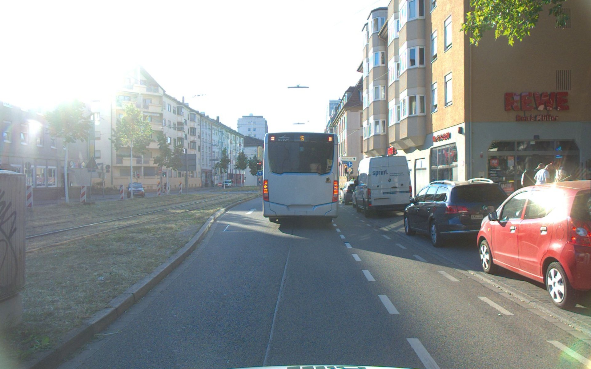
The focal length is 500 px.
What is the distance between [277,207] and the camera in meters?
16.1

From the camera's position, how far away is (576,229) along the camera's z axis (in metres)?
5.90

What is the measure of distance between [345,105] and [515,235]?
6586 centimetres

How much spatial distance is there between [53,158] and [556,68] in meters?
42.4

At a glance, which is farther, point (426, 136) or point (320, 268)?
point (426, 136)

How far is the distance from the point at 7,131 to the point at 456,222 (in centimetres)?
3947

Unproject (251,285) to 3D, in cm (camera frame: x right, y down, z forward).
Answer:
(-72, 148, 741)

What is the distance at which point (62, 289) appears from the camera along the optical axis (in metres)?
6.45

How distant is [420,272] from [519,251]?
1948 millimetres

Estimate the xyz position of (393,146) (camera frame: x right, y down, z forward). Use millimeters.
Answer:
(6720, -2411, 35961)

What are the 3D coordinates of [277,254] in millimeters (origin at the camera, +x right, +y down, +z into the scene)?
(-493, 1506, 10710)

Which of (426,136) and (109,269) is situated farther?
(426,136)

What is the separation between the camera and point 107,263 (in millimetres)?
8431

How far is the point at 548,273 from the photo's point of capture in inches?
253

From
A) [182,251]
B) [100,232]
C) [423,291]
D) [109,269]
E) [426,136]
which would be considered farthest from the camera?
[426,136]

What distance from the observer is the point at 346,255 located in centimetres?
1065

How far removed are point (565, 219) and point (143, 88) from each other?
79.4 meters

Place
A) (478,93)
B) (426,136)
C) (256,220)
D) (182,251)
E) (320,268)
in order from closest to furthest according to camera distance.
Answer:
(320,268) < (182,251) < (256,220) < (478,93) < (426,136)

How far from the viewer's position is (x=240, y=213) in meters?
24.3

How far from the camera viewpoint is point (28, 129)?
140 ft

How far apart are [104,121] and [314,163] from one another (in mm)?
68359

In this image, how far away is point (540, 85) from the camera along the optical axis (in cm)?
2350
